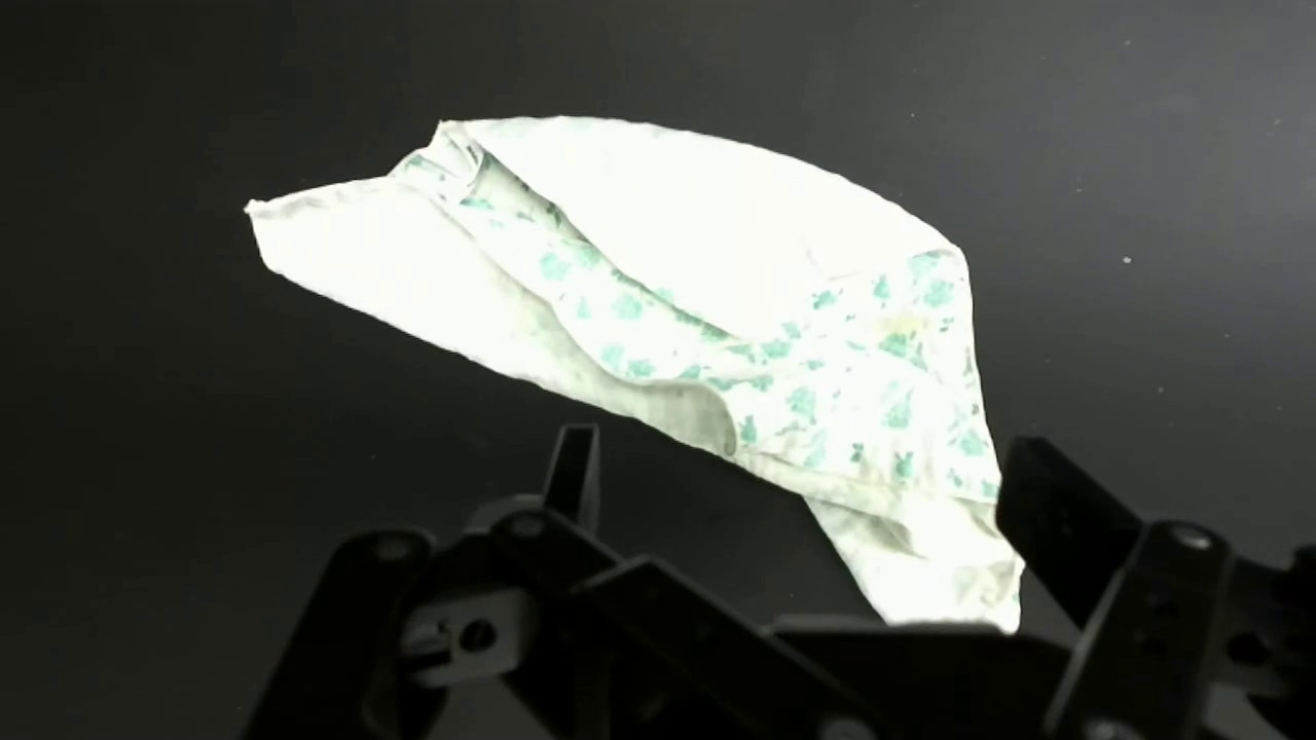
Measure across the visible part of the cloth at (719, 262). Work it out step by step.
Real size ≈ 12.9 cm
Endpoints: (632, 417), (781, 155)
Apparent size = sqrt((781 - 632)^2 + (417 - 155)^2) = 301 px
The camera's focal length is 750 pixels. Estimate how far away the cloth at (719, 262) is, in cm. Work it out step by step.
Distance = focal length * real size / apparent size = 750 * 12.9 / 301 = 32.1 cm
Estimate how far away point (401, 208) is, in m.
0.327
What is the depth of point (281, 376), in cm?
35.9
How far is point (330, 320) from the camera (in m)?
0.351
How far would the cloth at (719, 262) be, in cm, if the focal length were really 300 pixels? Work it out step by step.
Distance = focal length * real size / apparent size = 300 * 12.9 / 301 = 12.9 cm
